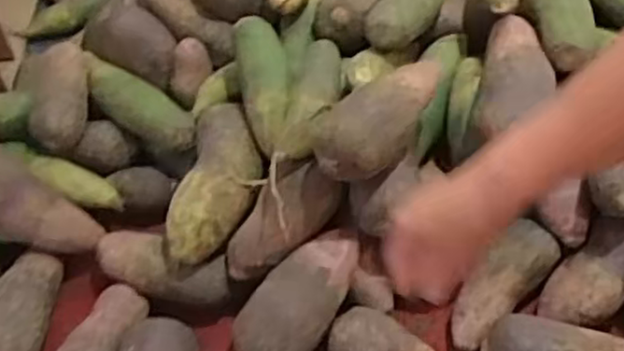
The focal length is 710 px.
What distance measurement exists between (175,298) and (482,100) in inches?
14.47

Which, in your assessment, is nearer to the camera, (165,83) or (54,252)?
(54,252)

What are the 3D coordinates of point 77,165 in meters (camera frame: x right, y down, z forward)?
(-0.267, -0.011, 0.803)

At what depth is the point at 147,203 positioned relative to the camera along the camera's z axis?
809 mm

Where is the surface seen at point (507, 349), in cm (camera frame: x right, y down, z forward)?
(17.5, 15.6, 63.5)

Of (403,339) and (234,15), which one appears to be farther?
(234,15)

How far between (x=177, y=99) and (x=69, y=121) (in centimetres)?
12.6

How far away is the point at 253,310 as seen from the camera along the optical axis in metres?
0.665

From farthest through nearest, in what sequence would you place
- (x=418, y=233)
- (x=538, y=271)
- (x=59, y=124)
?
(x=59, y=124)
(x=538, y=271)
(x=418, y=233)

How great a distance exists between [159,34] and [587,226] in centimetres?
54.4

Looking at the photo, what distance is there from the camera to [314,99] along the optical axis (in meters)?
0.694

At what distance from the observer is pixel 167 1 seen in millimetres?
889

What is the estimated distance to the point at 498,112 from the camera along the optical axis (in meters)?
0.671

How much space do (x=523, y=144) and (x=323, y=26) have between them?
16.46 inches

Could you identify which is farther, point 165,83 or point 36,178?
point 165,83

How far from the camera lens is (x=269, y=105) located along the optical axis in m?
0.754

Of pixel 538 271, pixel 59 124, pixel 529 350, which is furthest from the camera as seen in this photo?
pixel 59 124

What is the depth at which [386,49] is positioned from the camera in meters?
0.743

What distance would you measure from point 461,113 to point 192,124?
29.9cm

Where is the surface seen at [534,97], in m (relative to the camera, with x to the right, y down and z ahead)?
(0.210, -0.073, 0.660)

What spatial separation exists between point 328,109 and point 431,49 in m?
0.210

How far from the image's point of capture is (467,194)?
0.457m

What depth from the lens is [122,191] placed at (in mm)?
801
